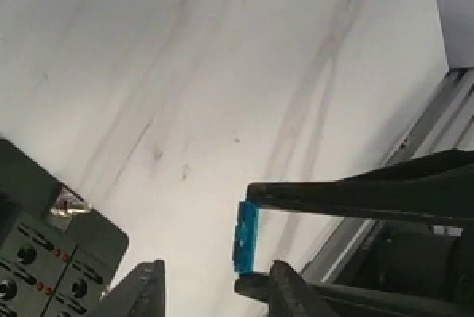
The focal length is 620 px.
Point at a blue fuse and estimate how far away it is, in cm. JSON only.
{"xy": [245, 231], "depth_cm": 16.3}
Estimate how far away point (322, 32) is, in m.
0.441
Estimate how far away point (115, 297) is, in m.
0.127
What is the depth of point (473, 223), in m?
0.148
